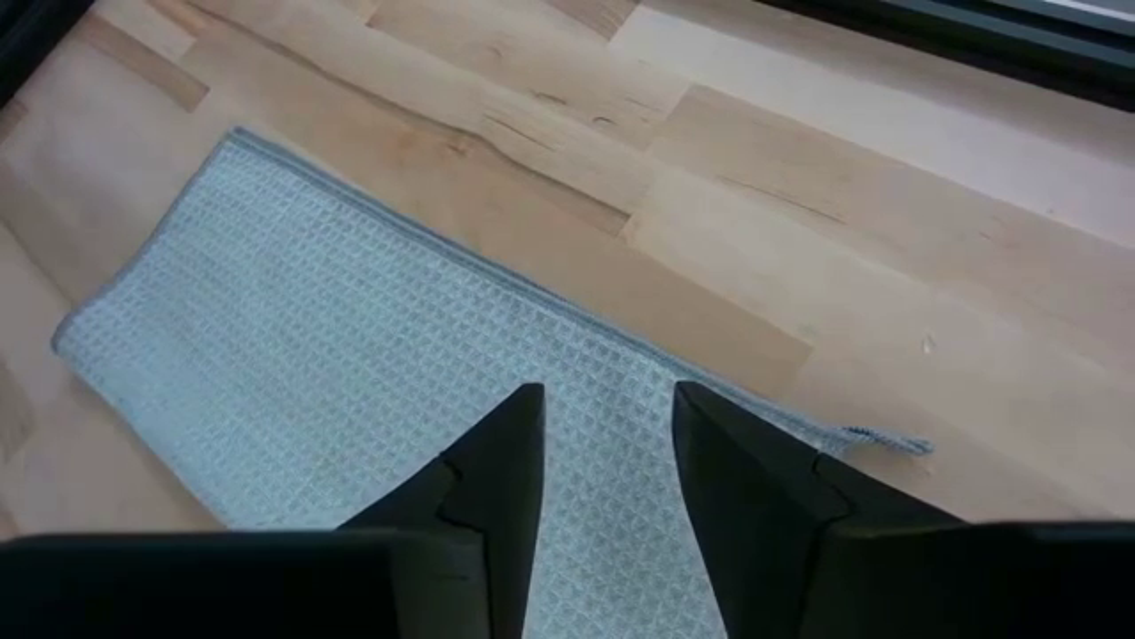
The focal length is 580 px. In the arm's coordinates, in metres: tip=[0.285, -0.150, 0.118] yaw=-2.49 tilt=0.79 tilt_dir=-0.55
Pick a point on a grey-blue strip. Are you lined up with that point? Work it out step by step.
Grey-blue strip: at (355, 391)
Spot straight below the gripper: (703, 475)
Error right in the image ≈ -0.161 m
Error up in the image ≈ 0.043 m
Image right, in the arm's axes = (cos(yaw), sin(yaw)) = (cos(-2.49), sin(-2.49)) = (-0.795, -0.606)
Image up, in the arm's axes = (-sin(yaw), cos(yaw)) = (0.606, -0.795)
Move = error right · image right + error up · image up = -0.161 · (-0.795, -0.606) + 0.043 · (0.606, -0.795) = (0.154, 0.063) m
New position = tip + move = (0.285, -0.150) + (0.154, 0.063) = (0.439, -0.087) m
Length of the move = √(0.154² + 0.063²) = 0.166 m
Lined up (within 0.02 m)? 0.166 ≥ 0.02, so no
